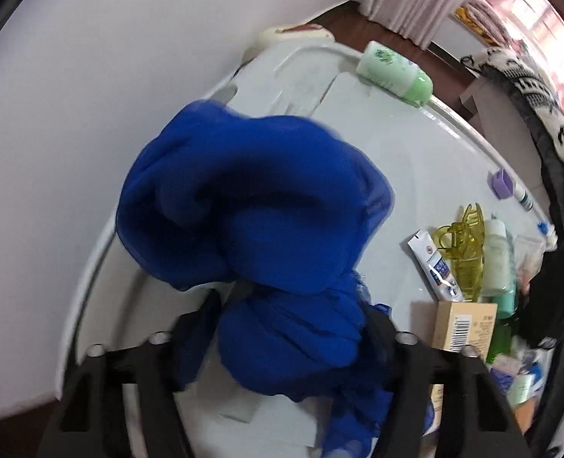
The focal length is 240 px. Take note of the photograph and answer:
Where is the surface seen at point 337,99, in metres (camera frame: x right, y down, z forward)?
(0.051, -0.122, 0.191)

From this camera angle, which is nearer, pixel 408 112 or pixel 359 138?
pixel 359 138

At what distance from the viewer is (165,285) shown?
0.395ft

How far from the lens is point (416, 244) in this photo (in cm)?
16.0

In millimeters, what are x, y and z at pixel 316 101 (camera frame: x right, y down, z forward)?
(30, -114, 185)

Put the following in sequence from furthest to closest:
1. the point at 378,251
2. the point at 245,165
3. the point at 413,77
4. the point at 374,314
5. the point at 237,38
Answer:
the point at 237,38
the point at 413,77
the point at 378,251
the point at 374,314
the point at 245,165

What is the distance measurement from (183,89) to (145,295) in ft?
1.244

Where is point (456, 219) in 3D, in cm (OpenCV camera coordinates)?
(16.7, -1.0, 17.9)

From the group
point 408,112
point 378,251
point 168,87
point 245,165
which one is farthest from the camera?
point 168,87

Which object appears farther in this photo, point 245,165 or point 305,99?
point 305,99

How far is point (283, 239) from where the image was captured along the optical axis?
74 mm

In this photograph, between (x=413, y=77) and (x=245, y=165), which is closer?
(x=245, y=165)

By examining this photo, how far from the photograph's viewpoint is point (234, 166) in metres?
0.062

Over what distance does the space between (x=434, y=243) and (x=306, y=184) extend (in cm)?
15.6

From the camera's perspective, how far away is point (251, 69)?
0.589ft

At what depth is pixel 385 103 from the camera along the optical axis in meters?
0.205

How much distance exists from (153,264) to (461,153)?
320mm

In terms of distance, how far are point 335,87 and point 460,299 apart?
0.228 meters

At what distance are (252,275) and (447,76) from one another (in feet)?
6.384

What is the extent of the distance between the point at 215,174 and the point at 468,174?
0.919 feet

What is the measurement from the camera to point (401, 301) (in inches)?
5.68

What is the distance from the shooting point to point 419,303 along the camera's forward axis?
0.481 feet

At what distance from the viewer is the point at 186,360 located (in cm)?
7.2
